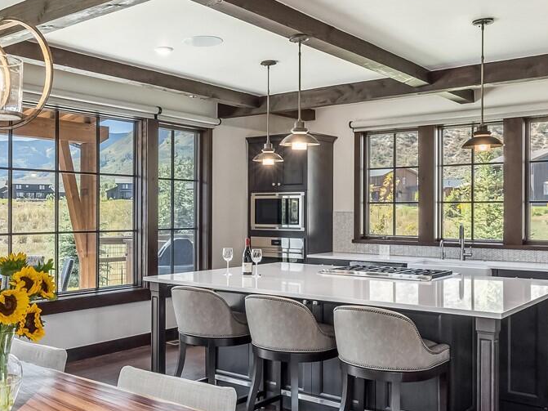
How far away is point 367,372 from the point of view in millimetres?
3415

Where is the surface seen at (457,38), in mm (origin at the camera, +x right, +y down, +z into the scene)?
(1224, -1119, 5166)

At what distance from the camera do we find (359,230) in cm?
744

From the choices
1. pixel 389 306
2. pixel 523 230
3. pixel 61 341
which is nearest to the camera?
pixel 389 306

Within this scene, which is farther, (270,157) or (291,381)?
(270,157)

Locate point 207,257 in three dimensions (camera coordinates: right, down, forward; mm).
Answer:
(-734, 573, 7351)

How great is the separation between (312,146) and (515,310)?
3.84 m

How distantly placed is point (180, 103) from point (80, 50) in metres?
1.89

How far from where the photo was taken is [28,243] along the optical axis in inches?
214

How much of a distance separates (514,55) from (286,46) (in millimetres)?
1806

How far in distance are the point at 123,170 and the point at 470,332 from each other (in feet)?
12.0

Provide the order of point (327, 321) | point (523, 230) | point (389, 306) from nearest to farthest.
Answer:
point (389, 306) < point (327, 321) < point (523, 230)

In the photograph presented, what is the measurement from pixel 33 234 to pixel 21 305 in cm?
408

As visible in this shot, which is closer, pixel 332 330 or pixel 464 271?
pixel 332 330

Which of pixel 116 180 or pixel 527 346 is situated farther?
pixel 116 180

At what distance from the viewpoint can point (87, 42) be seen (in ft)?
16.1

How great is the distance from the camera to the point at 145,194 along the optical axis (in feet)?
21.5

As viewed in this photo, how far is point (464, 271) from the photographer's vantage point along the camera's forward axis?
20.4ft

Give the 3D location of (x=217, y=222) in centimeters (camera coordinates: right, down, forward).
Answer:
(-64, 20, 748)

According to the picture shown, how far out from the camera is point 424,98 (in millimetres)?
7168

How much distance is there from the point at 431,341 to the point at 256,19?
6.66 feet

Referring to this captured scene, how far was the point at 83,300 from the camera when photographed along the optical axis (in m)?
5.85

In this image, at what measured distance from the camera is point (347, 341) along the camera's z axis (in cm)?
347
